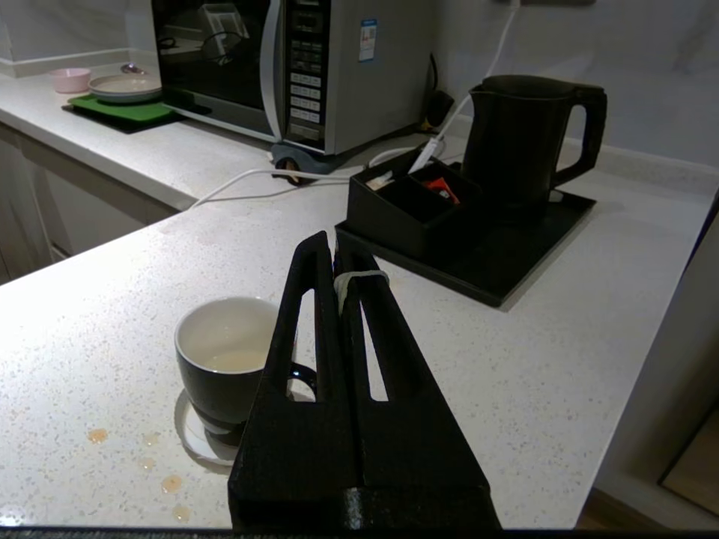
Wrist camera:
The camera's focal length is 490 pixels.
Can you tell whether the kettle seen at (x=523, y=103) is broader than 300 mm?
no
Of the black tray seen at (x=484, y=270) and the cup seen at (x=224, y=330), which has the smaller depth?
the cup
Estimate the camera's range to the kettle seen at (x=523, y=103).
approx. 62.2 cm
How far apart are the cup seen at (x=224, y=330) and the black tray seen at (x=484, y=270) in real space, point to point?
approx. 36.0 cm
